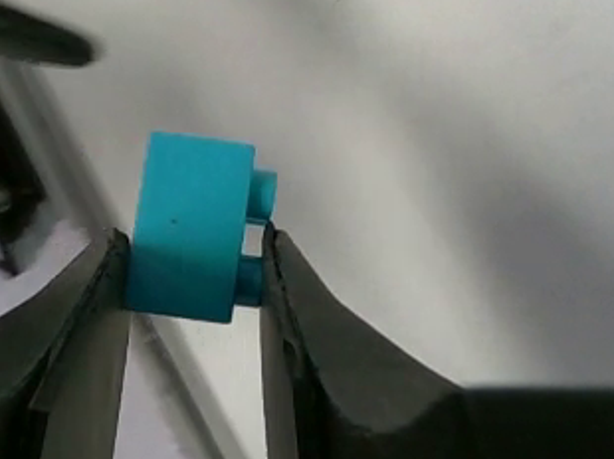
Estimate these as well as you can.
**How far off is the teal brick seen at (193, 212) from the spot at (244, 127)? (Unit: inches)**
8 in

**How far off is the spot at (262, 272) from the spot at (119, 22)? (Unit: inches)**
11 in

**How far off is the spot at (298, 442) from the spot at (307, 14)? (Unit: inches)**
10 in

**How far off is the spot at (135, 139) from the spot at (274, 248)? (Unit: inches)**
11 in

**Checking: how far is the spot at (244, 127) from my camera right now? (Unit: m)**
0.34 m

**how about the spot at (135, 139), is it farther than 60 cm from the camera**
no

